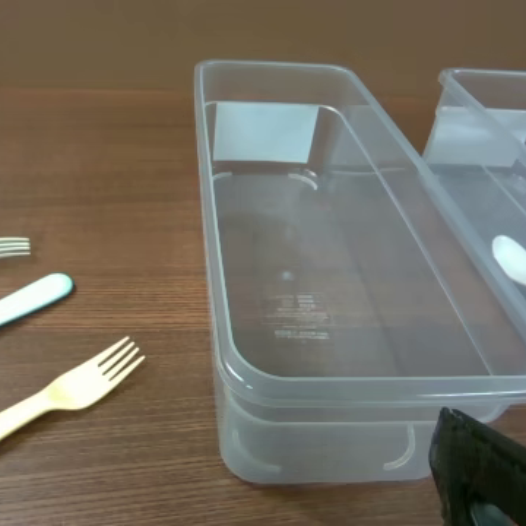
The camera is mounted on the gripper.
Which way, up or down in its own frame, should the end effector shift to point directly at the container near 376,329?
Down

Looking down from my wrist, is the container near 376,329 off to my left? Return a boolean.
False

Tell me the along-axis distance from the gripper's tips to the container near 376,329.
7.5 in

